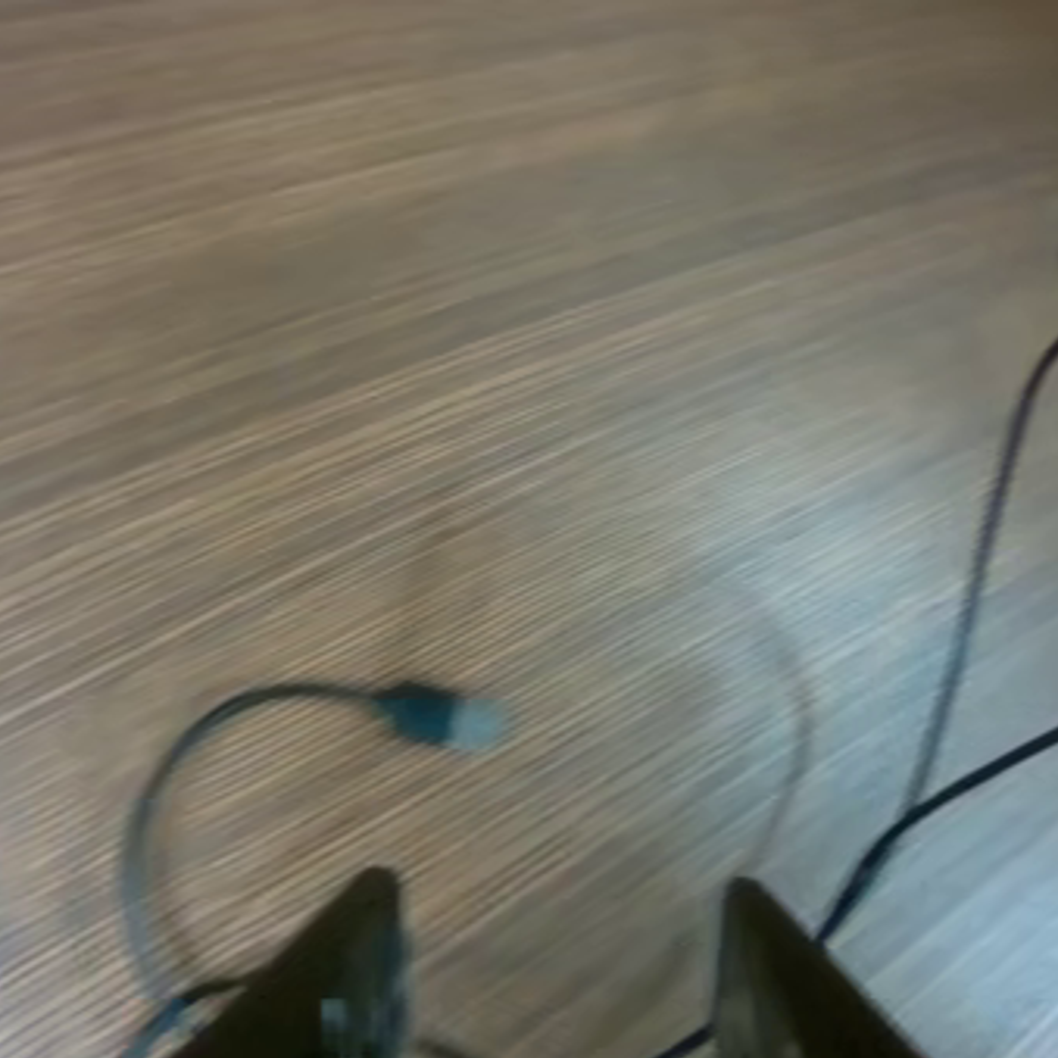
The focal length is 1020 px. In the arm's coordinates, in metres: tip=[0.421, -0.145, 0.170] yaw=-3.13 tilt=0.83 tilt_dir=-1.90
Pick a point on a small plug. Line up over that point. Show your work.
Small plug: pixel (441, 719)
Spot straight below the gripper: (317, 900)
Error right in the image ≈ 0.030 m
Error up in the image ≈ 0.049 m
Image right, in the arm's axes = (cos(yaw), sin(yaw)) = (cos(-3.13), sin(-3.13)) = (-1.000, -0.012)
Image up, in the arm's axes = (-sin(yaw), cos(yaw)) = (0.012, -1.000)
Move = error right × image right + error up × image up = 0.030 × (-1.000, -0.012) + 0.049 × (0.012, -1.000) = (-0.029, -0.049) m
Target = tip + move = (0.421, -0.145) + (-0.029, -0.049) = (0.392, -0.194) m
Distance to move = √((-0.029)² + (-0.049)²) = 0.057 m
Lined up to begin with (within 0.02 m)? 0.057 ≥ 0.02, so no
